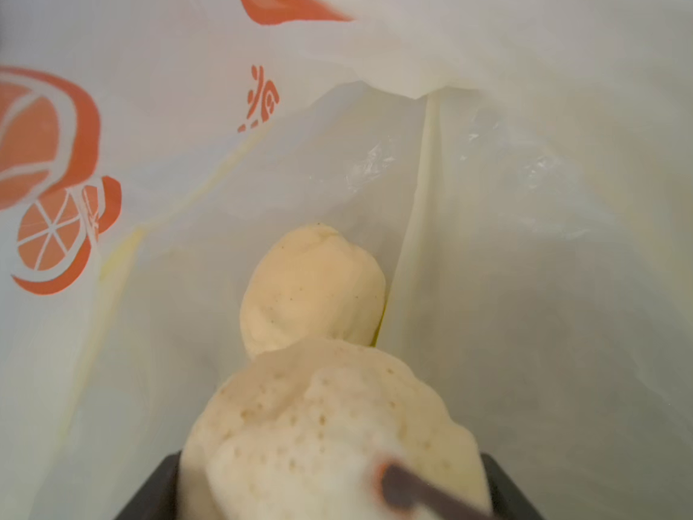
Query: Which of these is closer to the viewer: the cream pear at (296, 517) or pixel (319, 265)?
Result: The cream pear at (296, 517).
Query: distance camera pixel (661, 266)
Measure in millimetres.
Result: Approx. 160 millimetres.
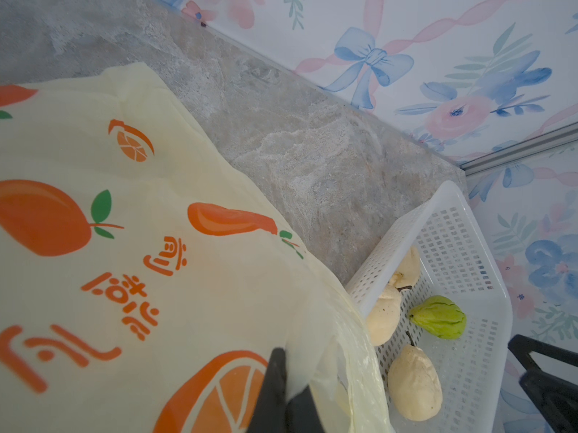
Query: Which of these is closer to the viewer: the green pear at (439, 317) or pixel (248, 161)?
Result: Pixel (248, 161).
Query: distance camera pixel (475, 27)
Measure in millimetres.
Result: Approx. 350 millimetres.
